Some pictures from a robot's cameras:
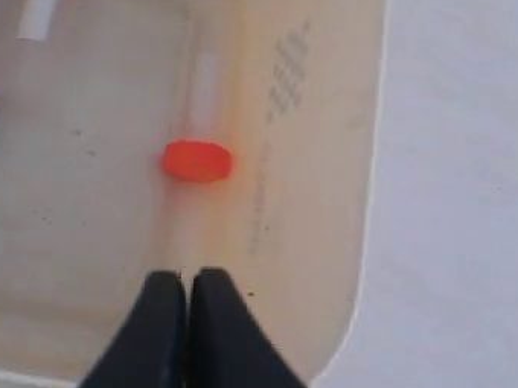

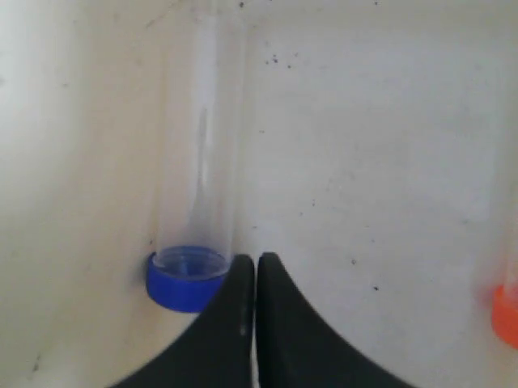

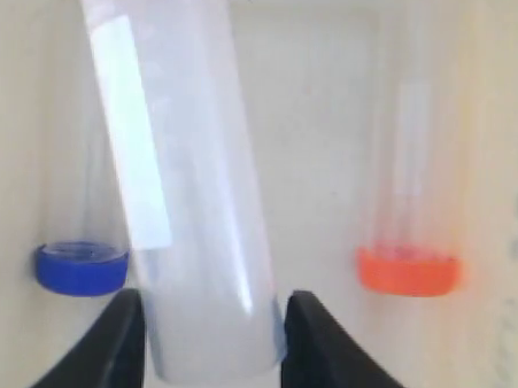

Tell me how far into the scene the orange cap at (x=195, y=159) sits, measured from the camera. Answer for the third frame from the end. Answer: 0.375 meters
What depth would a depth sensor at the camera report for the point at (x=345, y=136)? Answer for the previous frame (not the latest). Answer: 0.144 meters
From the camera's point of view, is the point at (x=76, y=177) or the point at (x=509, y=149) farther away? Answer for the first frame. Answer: the point at (x=509, y=149)
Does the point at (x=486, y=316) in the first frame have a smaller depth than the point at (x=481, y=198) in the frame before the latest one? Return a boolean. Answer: false
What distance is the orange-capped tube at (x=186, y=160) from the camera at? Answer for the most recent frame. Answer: 0.106 meters
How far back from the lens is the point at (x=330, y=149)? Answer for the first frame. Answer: 0.302 meters
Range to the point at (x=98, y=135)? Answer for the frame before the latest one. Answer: 0.125 meters
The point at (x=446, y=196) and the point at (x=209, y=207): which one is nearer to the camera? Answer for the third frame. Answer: the point at (x=209, y=207)
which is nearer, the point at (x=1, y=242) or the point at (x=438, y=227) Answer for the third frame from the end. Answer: the point at (x=1, y=242)
